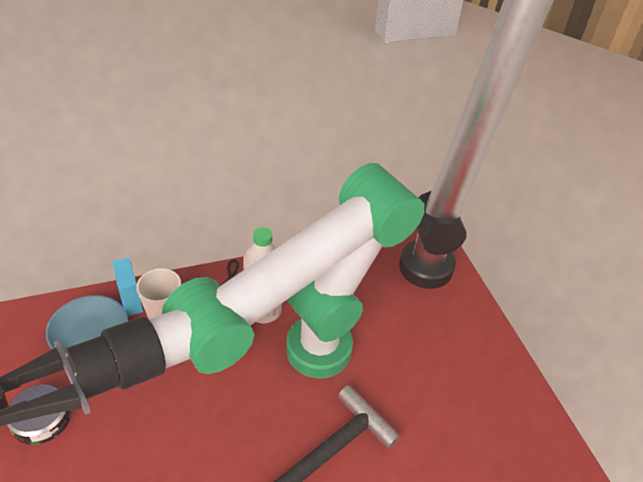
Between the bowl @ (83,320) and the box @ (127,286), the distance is 0.108 m.
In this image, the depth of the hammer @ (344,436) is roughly 0.925 m.
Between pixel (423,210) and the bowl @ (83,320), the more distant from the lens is the bowl @ (83,320).
